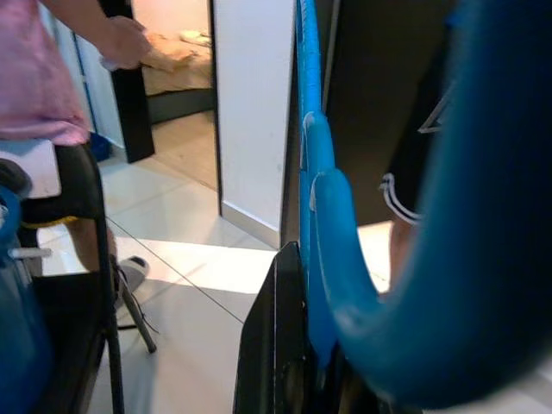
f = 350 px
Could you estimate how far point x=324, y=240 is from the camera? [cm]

About 6.2 centimetres from the camera.

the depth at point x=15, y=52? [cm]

About 48.7 centimetres from the camera.

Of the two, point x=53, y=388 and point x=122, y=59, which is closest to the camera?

Looks like point x=53, y=388.

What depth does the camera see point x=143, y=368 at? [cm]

Somewhere near 94.8 centimetres.

